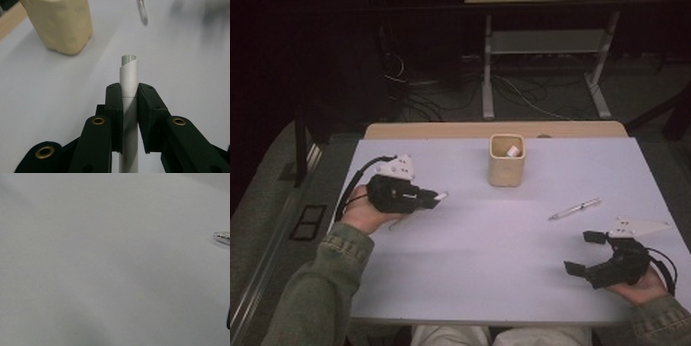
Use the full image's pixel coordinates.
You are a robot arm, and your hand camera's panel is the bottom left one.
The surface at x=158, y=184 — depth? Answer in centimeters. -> about 24.5 centimeters
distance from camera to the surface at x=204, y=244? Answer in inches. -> about 7.5 inches
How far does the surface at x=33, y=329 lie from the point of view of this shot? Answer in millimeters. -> about 163 millimeters
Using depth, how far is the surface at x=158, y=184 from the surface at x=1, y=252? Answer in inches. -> about 6.6 inches
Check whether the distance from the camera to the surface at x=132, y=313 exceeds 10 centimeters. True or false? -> true
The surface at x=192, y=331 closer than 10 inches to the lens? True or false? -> true
